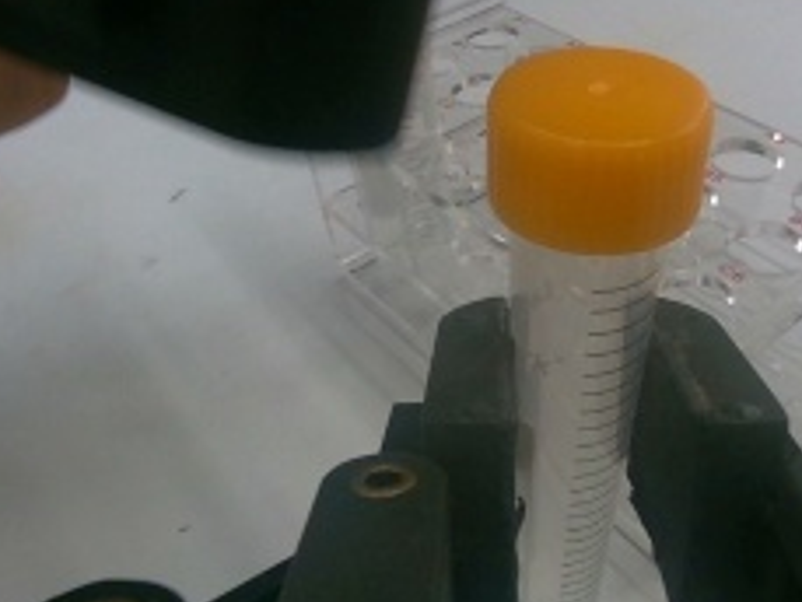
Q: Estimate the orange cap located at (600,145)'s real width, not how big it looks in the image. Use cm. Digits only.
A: 1.9
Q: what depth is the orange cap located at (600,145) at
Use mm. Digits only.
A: 61
